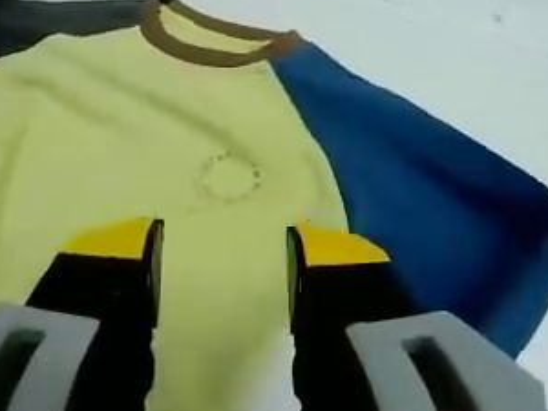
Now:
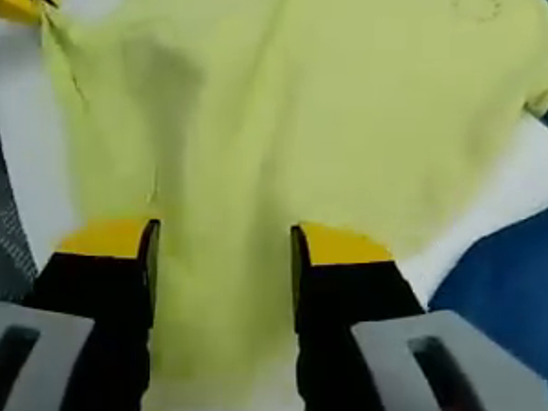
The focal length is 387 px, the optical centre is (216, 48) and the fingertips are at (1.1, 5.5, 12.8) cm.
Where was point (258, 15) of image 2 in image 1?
out of view
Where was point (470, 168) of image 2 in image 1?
out of view
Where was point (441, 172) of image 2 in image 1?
out of view
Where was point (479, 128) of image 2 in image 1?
[222, 371]
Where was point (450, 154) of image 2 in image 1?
[189, 400]
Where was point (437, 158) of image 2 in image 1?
[175, 404]
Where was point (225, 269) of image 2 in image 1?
out of view
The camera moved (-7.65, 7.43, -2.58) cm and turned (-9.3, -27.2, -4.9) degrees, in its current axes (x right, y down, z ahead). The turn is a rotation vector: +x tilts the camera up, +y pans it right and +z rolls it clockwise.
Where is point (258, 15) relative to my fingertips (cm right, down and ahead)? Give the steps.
Same point in image 1: out of view, so can't triangulate
Depth by eye ≈ 26.9 cm
Right of the camera = (x - centre x) · depth / focal length = (258 - 216) · 26.9 / 387 = 2.9 cm
Down from the camera = (y - centre y) · depth / focal length = (15 - 48) · 26.9 / 387 = -2.3 cm
Offset = (right, down, depth) - fingertips = (2.9, -2.3, 26.9) - (1.1, 5.5, 12.8) = (1.8, -7.8, 14.1) cm
Would closing now pinch that exact spot? no
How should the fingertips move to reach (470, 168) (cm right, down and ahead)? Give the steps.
Same point in image 1: out of view, so can't triangulate
Depth by eye ≈ 14.1 cm
Right of the camera ≈ 11.5 cm
Down from the camera ≈ 5.4 cm
Offset = (right, down, depth) - fingertips = (11.5, 5.4, 14.1) - (1.1, 5.5, 12.8) = (10.4, -0.1, 1.3) cm
Would closing now pinch that exact spot? no
